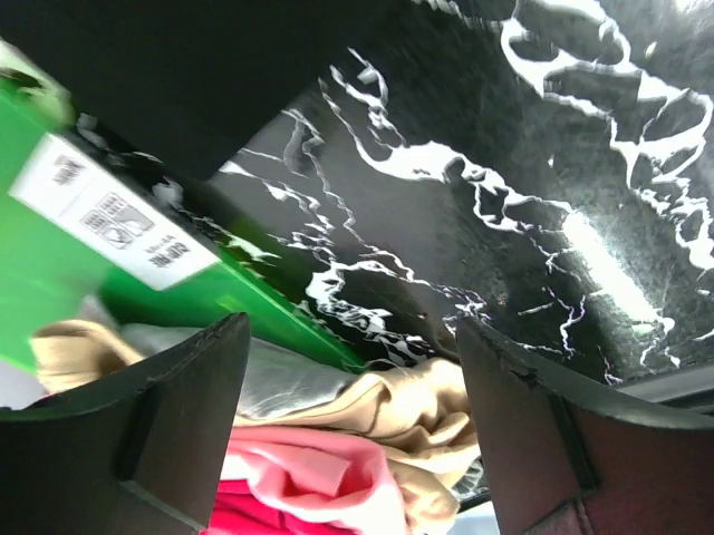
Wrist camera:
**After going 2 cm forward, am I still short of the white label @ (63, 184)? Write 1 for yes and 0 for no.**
1

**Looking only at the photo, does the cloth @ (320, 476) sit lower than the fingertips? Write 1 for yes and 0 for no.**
1.

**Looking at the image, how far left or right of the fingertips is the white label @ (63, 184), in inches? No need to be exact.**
Left 4 in.

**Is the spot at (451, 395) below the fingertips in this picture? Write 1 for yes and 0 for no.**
1.

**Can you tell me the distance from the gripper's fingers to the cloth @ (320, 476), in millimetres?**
83 mm.

